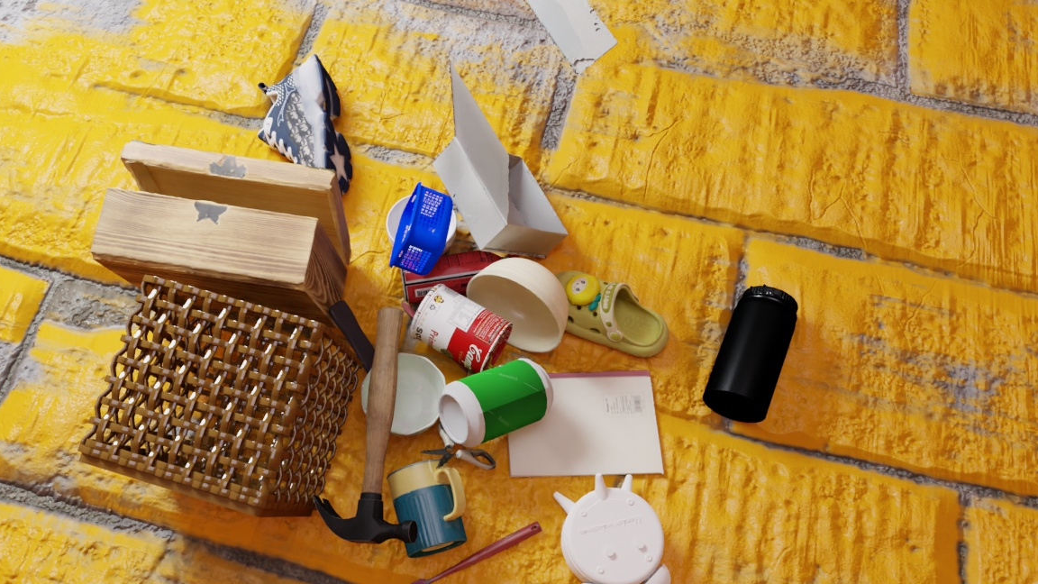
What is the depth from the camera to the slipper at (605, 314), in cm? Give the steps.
Edge pixels: (566, 295), (668, 330)
Physical span across the view ≈ 15.4 cm
Span in pixels = √((668 − 566)² + (330 − 295)²) = 108 px
Focal length ≈ 830 px
Distance from the camera = focal length × physical span ÷ span in pixels = 830 × 15.4 ÷ 108 = 118.4 cm
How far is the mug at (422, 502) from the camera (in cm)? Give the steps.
Edge pixels: (418, 461), (443, 551)
Physical span across the view ≈ 11.8 cm
Span in pixels = √((443 − 418)² + (551 − 461)²) = 93 px
Distance from the camera = focal length × physical span ÷ span in pixels = 830 × 11.8 ÷ 93 = 105.3 cm
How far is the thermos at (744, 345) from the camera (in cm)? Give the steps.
Edge pixels: (773, 287), (728, 418)
Physical span across the view ≈ 19.5 cm
Span in pixels = √((773 − 728)² + (418 − 287)²) = 139 px
Distance from the camera = focal length × physical span ÷ span in pixels = 830 × 19.5 ÷ 139 = 116.4 cm
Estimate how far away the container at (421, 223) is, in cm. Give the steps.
Edge pixels: (440, 192), (406, 270)
Physical span across the view ≈ 12.0 cm
Span in pixels = √((440 − 406)² + (270 − 192)²) = 85 px
Distance from the camera = focal length × physical span ÷ span in pixels = 830 × 12.0 ÷ 85 = 117.2 cm
